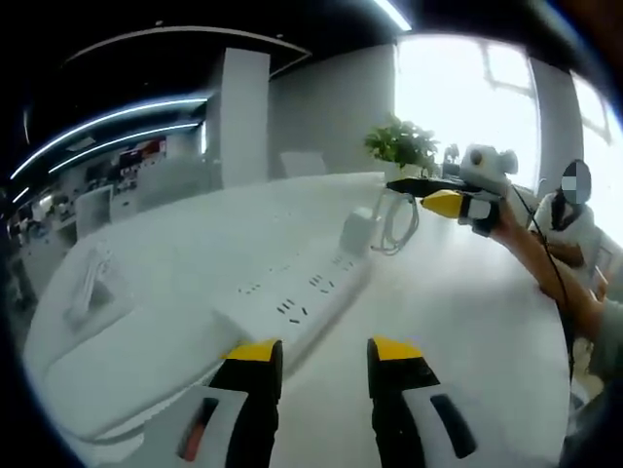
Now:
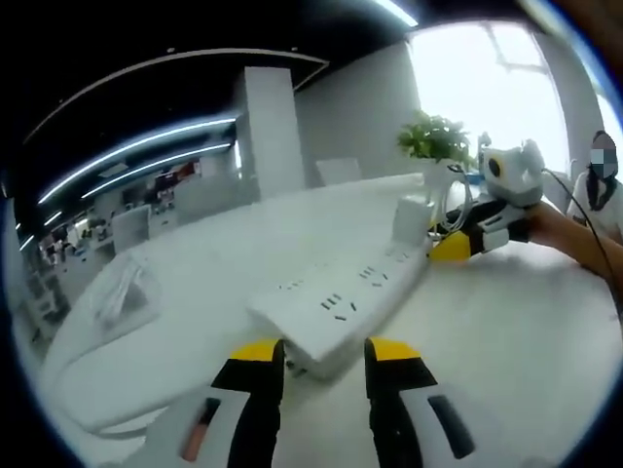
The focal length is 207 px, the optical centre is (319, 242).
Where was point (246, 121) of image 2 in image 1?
[218, 103]
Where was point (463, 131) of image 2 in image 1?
[433, 139]
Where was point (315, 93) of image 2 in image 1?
[291, 82]
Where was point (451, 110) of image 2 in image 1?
[425, 116]
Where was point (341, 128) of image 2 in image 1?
[311, 120]
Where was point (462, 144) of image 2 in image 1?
[429, 152]
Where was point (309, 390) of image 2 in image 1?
hidden
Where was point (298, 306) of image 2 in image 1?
[254, 311]
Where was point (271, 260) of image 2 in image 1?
[229, 259]
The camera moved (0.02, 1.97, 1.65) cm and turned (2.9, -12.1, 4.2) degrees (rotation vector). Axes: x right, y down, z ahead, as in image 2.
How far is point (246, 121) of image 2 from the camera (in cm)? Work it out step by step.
Match in image 1: (218, 103)
Lens distortion: too large to triangulate
Depth by eye ≈ 219.2 cm
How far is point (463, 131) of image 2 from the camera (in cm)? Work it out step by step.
Match in image 1: (433, 139)
Lens distortion: too large to triangulate
Depth by eye ≈ 66.5 cm
